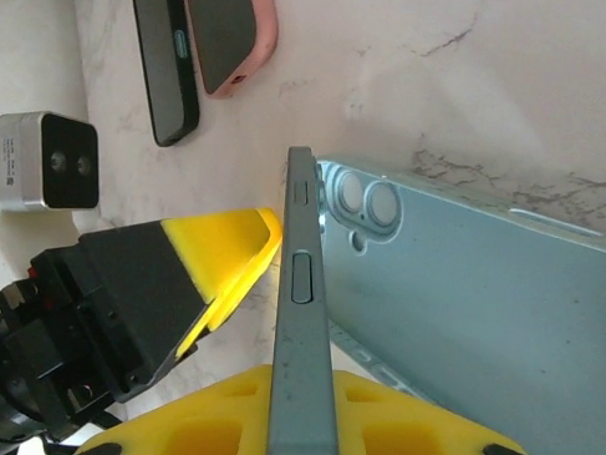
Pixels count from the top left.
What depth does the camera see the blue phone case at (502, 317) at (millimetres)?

Roughly 139 millimetres

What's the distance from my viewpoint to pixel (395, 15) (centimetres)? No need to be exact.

Roughly 16 centimetres

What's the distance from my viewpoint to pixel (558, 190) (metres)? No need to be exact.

Roughly 0.12 metres

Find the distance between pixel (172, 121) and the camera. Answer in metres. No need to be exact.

Roughly 0.33 metres

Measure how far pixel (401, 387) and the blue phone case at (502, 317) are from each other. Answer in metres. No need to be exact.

Roughly 0.05 metres

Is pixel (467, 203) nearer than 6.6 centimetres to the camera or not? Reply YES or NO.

NO

